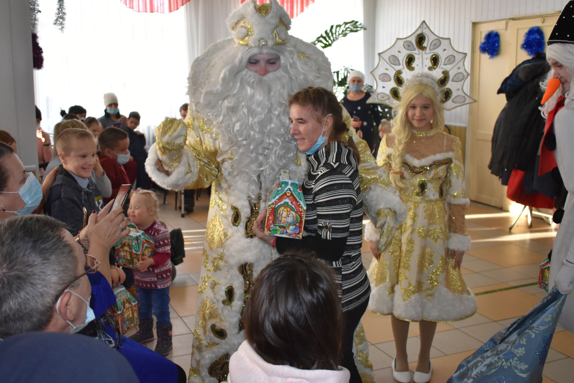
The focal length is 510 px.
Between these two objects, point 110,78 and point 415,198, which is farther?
point 110,78

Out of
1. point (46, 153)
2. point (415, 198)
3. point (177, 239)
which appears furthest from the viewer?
point (46, 153)

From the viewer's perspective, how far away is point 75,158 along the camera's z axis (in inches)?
105

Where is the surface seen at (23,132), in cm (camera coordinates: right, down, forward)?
(-162, -36, 310)

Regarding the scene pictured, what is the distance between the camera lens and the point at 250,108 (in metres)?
2.25

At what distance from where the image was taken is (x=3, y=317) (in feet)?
3.53

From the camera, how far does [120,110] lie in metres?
8.33

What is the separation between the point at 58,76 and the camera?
7873 millimetres

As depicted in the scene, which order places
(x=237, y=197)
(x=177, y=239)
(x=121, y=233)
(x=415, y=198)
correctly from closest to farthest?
1. (x=121, y=233)
2. (x=237, y=197)
3. (x=415, y=198)
4. (x=177, y=239)

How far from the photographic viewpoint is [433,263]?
2711 mm

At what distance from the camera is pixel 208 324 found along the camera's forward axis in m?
2.24

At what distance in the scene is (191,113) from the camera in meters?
2.39

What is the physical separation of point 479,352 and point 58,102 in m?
7.60

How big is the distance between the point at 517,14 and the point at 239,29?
213 inches

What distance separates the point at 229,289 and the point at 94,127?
4.00m

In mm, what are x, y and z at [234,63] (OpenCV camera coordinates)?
(-233, -569, 2249)

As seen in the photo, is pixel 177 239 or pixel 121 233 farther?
pixel 177 239

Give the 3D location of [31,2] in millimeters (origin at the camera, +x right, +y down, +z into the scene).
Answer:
(-1653, -1225, 3265)

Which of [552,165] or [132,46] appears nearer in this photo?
[552,165]

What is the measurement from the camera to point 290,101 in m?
1.96

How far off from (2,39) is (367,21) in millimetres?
7664

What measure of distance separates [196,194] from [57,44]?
3136 millimetres

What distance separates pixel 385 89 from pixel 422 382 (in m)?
1.69
